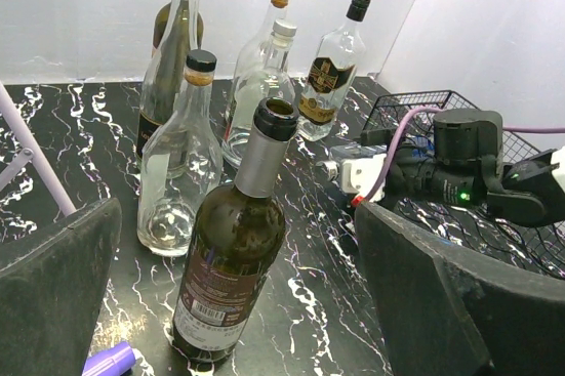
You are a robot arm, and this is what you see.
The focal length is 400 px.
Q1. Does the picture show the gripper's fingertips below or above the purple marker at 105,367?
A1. Above

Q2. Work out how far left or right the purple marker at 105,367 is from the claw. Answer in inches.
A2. Left 4.8in

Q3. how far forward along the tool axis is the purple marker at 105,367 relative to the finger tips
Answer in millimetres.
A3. 6mm

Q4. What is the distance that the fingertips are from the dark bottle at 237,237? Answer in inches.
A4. 6.2in

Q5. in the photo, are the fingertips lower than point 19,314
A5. No

